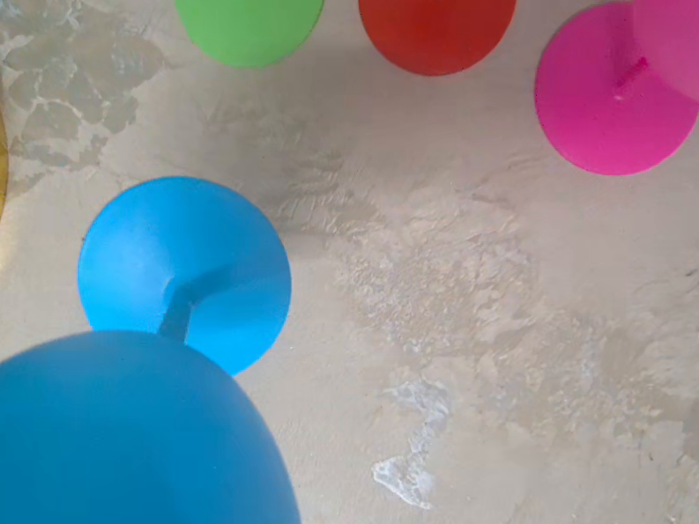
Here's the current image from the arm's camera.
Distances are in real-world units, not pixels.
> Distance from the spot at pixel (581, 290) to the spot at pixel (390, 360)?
9.6 cm
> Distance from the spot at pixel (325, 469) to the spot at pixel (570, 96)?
20.5 cm
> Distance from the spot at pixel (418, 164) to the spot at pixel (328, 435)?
13.3 cm
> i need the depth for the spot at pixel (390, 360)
29.3 cm
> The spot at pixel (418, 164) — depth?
29.7 cm
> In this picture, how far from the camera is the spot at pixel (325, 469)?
29.1 cm
